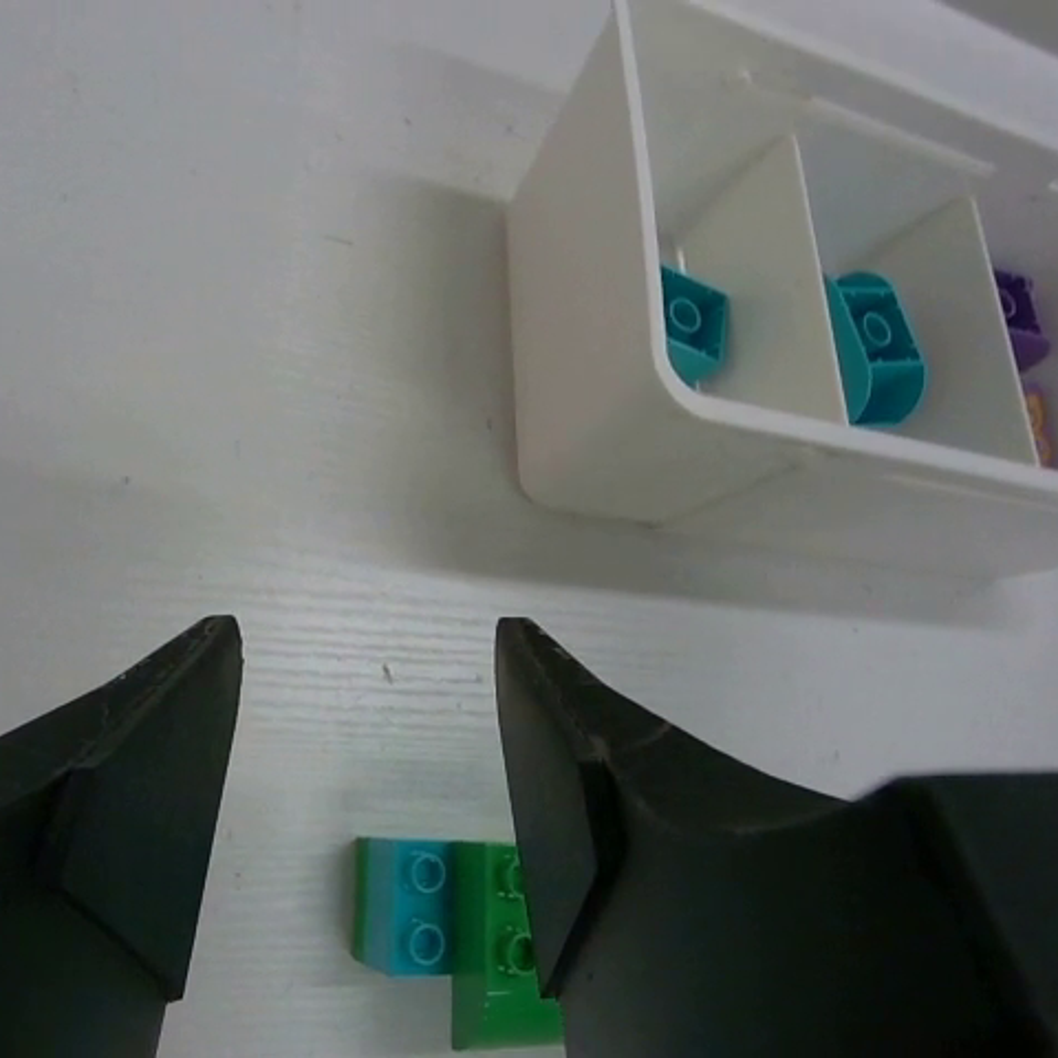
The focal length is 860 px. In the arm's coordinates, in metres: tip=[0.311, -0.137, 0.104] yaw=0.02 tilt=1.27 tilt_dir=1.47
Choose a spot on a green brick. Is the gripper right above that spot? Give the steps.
Green brick: at (499, 1008)
Going straight down, the gripper lands at: (265, 722)
Offset right in the image ≈ 0.048 m
Offset up in the image ≈ -0.068 m
Image right, in the arm's axes = (cos(yaw), sin(yaw)) = (cos(0.02), sin(0.02)) = (1.000, 0.020)
Image up, in the arm's axes = (-sin(yaw), cos(yaw)) = (-0.020, 1.000)
Move = offset right * image right + offset up * image up = 0.048 * (1.000, 0.020) + (-0.068) * (-0.020, 1.000) = (0.049, -0.067) m
New position = tip + move = (0.311, -0.137) + (0.049, -0.067) = (0.360, -0.204) m
Length of the move = sqrt(0.049^2 + (-0.067)^2) = 0.083 m
Lined up (within 0.02 m)? 0.083 >= 0.02, so no
